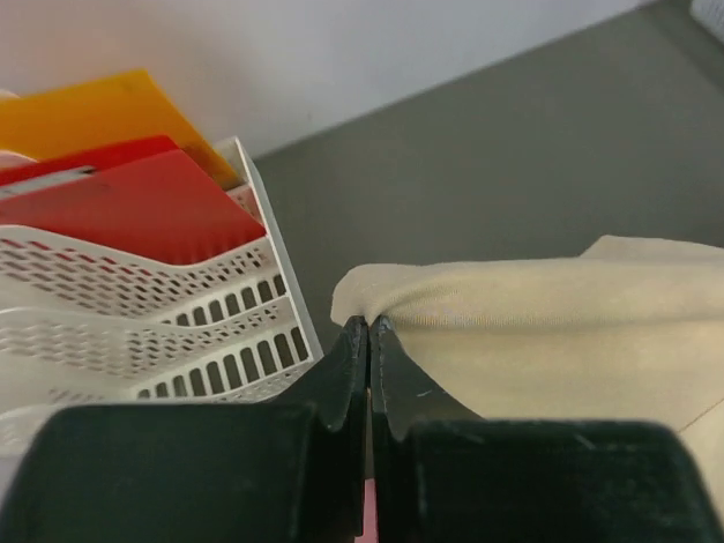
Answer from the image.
**Question:** Give me the range from the camera to the point at x=512, y=82. Use centimeters. Use a full sentence.
**Answer:** The range from the camera to the point at x=512, y=82 is 70.6cm.

**Question:** Checking: how far is the red board at pixel x=119, y=205 from my camera right now, in centimeters? Use a full sentence. Don't guess: give "NOT_FOUND" if it isn't shown.
**Answer:** The estimated depth of the red board at pixel x=119, y=205 from the camera is 39.8cm.

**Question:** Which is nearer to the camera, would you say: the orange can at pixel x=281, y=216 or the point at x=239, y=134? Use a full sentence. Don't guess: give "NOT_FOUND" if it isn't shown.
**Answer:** NOT_FOUND

**Question:** Camera distance of the orange board at pixel x=96, y=113, in centimeters? Use a full sentence. Don't guess: give "NOT_FOUND" if it isn't shown.
**Answer:** The orange board at pixel x=96, y=113 has a depth from the camera of 39.7cm.

